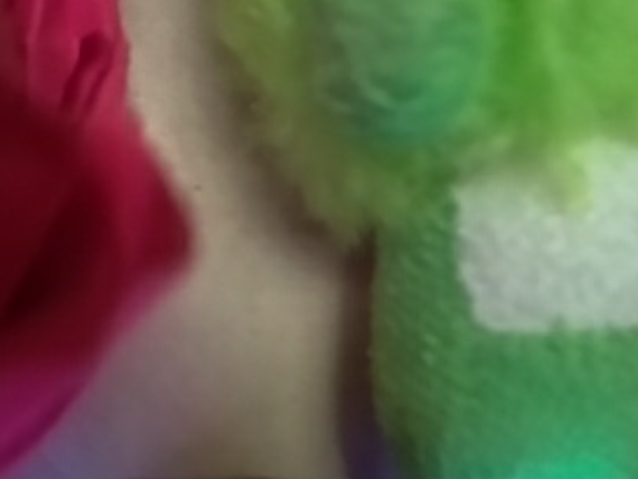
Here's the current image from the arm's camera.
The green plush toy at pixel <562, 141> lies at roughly 57 millimeters from the camera.
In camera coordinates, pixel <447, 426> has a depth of 61 millimeters.
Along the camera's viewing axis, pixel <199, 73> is 72 millimeters out.
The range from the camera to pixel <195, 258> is 70 millimeters.
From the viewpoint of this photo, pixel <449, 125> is 58 millimeters away.
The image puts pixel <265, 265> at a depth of 71 millimeters.
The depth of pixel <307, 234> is 73 millimeters.
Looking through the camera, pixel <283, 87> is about 66 millimeters away.
